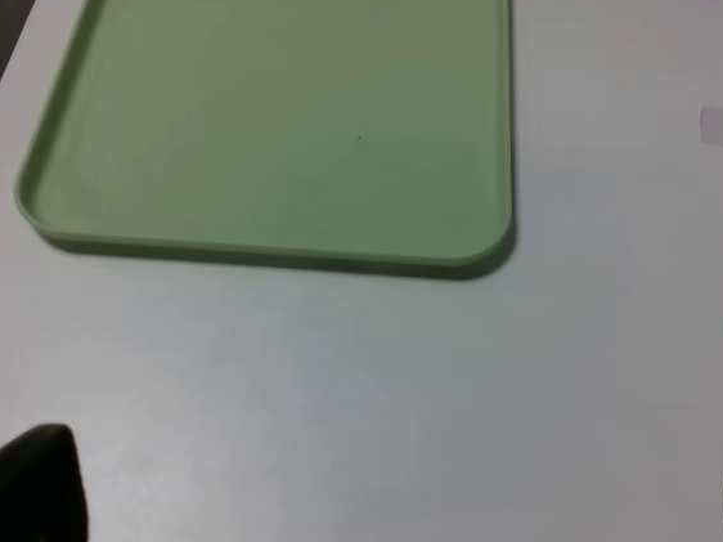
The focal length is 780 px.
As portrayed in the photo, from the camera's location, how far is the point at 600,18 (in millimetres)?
520

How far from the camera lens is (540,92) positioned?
0.486 meters

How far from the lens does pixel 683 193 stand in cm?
44.5

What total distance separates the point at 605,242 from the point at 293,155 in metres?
0.182

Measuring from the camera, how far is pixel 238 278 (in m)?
0.416

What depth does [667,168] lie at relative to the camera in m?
0.454

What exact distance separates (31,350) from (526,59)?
0.338 metres

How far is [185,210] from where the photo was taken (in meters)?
0.437

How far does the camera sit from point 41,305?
16.06 inches

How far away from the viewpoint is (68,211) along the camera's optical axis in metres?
0.436

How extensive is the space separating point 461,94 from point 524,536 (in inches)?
10.32

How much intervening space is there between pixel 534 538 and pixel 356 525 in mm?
78

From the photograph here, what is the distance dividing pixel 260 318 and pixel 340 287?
1.76 inches

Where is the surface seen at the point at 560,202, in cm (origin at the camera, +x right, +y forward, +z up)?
(11.2, 44.2, 3.8)

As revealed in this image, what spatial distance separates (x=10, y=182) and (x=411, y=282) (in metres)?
0.235

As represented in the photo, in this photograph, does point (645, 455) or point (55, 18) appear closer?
point (645, 455)

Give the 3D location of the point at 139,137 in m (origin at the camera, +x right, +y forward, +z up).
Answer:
(-0.131, 0.464, 0.079)

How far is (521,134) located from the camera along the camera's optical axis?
0.468 m

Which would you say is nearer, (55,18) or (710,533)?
(710,533)

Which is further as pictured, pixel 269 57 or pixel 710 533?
pixel 269 57

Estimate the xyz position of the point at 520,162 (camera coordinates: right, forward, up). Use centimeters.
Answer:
(9.3, 45.7, 6.3)
